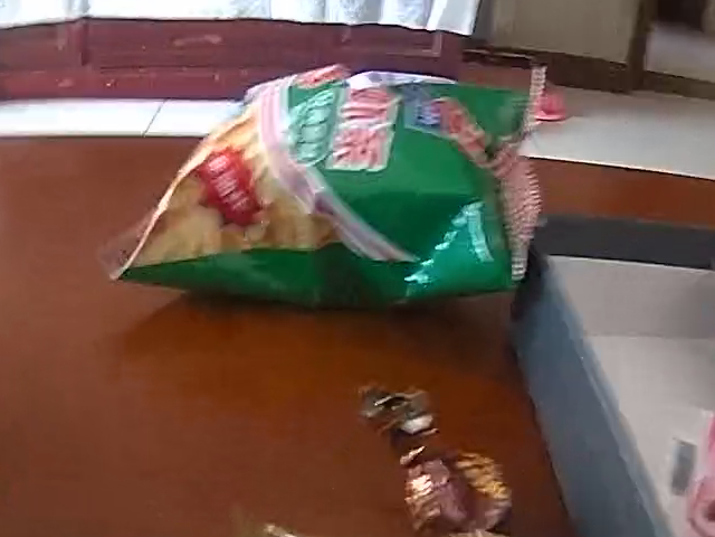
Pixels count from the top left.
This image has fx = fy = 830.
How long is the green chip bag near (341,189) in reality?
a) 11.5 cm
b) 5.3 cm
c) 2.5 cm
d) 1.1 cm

a) 11.5 cm

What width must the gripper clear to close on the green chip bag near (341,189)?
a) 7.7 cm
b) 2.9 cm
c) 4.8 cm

a) 7.7 cm

